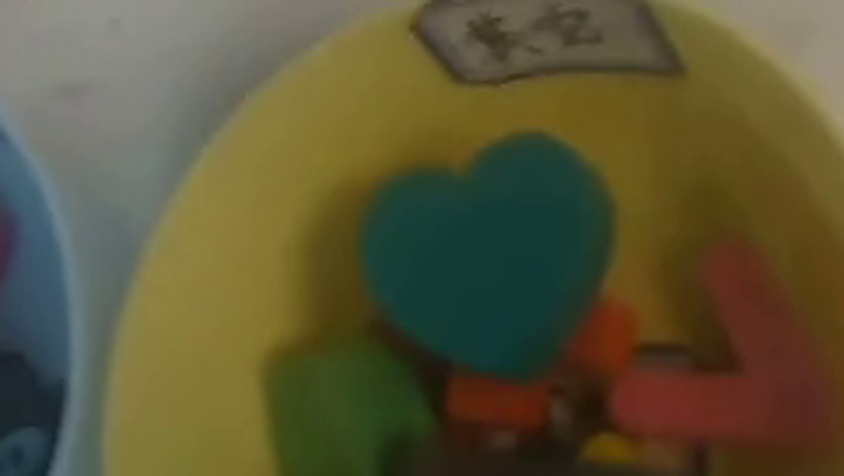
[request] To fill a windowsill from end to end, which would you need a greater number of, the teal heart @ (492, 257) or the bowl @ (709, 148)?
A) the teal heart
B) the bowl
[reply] A
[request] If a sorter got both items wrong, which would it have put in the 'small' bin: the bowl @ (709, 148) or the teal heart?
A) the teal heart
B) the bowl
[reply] B
